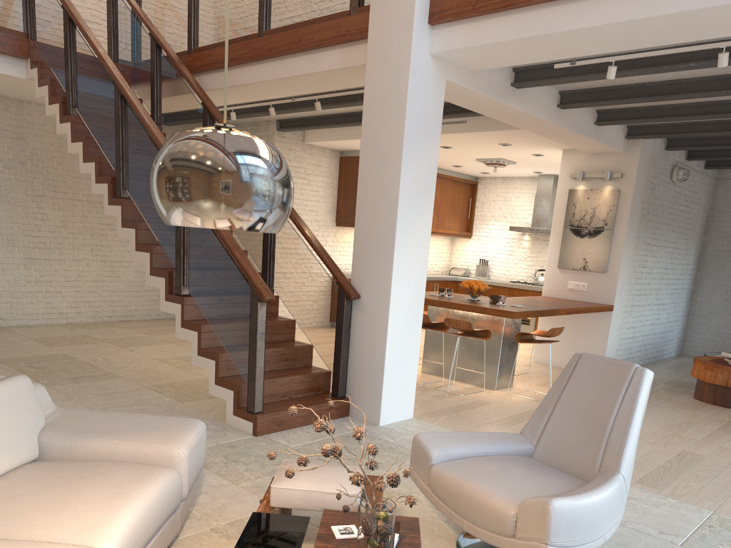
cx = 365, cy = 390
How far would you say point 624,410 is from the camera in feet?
9.94

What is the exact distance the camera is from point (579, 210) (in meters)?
7.99

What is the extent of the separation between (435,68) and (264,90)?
7.49 ft

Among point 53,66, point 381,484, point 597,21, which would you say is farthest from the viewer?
point 53,66

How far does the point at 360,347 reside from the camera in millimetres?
5187

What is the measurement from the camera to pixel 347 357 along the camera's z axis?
527 centimetres

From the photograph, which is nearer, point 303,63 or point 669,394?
point 303,63

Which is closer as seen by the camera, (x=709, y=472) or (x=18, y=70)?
(x=709, y=472)

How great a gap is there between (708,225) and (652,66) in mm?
6259

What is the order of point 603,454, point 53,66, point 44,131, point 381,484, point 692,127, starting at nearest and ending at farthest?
point 381,484, point 603,454, point 53,66, point 692,127, point 44,131

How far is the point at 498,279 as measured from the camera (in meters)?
12.0

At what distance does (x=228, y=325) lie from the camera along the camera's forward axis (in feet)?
15.7

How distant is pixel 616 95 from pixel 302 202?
4.98 meters

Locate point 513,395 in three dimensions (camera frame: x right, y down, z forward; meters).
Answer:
(1.57, 0.06, 6.61)

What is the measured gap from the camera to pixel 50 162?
27.0ft

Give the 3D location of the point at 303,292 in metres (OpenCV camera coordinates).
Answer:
(-0.55, -0.86, 5.49)

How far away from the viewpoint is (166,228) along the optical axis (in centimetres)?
521

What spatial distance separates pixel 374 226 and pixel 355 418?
5.23 ft

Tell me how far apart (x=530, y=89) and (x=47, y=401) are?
4.93 meters

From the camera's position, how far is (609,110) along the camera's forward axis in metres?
6.66

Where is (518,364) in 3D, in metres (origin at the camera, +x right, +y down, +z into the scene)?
(2.08, -0.35, 8.45)

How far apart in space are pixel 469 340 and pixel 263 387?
9.88ft

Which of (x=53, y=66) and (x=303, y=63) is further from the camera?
(x=53, y=66)
